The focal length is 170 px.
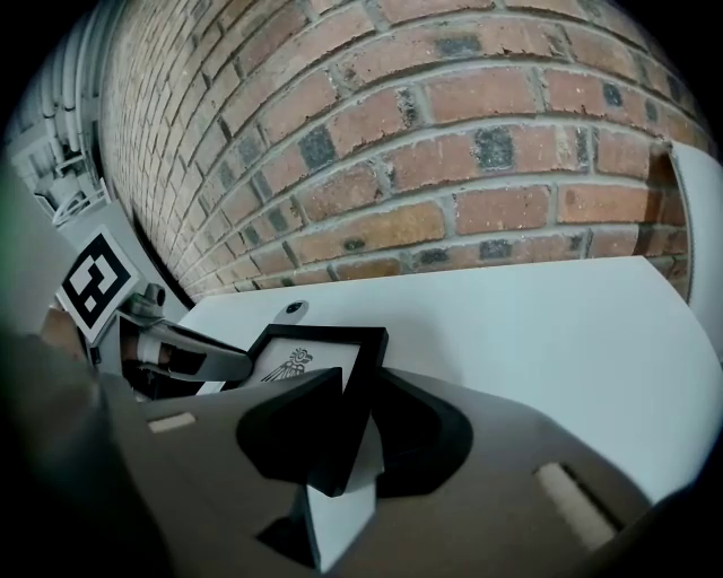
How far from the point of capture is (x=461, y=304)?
0.139 metres

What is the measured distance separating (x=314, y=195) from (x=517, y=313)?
248 millimetres

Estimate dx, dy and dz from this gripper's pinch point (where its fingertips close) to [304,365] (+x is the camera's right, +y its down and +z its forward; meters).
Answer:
(-0.041, 0.014, 0.027)

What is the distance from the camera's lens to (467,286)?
15.2cm

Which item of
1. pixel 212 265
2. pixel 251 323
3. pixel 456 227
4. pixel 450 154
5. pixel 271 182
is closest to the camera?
pixel 450 154

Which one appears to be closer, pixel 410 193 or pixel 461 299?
pixel 461 299

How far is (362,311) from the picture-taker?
18.0cm

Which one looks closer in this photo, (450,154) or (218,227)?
(450,154)

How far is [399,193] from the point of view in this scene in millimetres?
169

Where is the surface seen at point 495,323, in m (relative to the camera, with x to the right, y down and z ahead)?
(0.104, 0.029, 0.111)

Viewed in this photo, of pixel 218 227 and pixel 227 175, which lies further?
pixel 218 227

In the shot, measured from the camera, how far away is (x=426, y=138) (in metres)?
0.125

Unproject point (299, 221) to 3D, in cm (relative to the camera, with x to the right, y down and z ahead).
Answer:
(-8.9, -9.4, 23.1)

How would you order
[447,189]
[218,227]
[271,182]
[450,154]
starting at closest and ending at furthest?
1. [450,154]
2. [447,189]
3. [271,182]
4. [218,227]

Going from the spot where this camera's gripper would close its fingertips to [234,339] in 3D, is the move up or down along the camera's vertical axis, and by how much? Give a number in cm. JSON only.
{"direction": "down", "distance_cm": 3.3}

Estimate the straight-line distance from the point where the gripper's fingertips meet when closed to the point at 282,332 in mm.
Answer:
89

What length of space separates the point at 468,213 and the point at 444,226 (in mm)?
29

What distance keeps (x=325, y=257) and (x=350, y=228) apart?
2.68 inches

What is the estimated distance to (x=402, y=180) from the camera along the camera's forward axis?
0.158m

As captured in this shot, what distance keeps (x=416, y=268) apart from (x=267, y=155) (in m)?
0.253

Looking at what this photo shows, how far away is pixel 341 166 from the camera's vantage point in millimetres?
167

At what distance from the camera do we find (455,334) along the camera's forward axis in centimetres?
11.9

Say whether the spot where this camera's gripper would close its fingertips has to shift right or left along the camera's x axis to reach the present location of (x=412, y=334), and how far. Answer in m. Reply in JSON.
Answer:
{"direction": "right", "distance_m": 0.050}

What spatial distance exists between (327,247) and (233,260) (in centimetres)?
28.0

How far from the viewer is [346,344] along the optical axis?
134mm

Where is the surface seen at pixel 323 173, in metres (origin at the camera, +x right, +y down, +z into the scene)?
(-0.045, -0.134, 0.177)

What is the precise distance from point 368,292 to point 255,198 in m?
0.230
